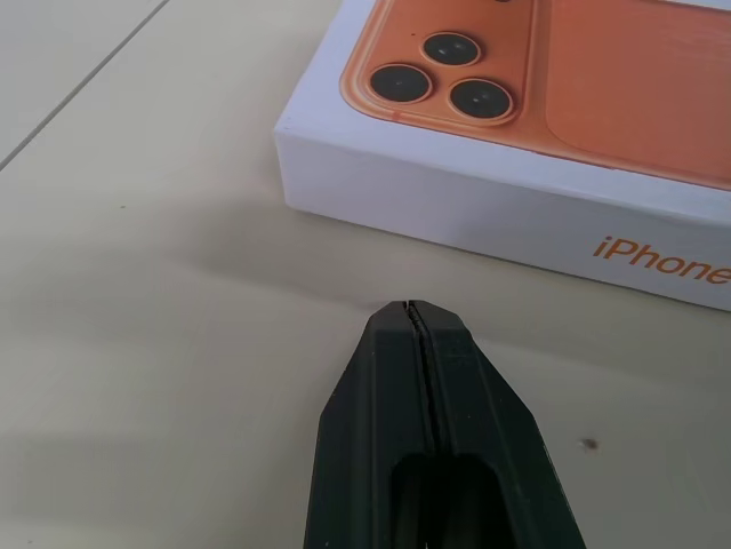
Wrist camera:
Prompt: In this image, is pixel column 529, row 36 over 30 cm away from the camera? True or false?
Response: False

Prompt: How far back from the lens is pixel column 610, row 249 in centimetres?
Response: 10.1

Prompt: What distance is pixel column 187, row 237 from the camera at in centimetres?
Response: 11.4

Prompt: Next, the distance between pixel column 505, row 112 and pixel column 616, row 230. In centimetres, please.
Response: 3.6

Prompt: How far is pixel column 29, row 130 from where the picture was taken in centimetres?
Response: 13.4

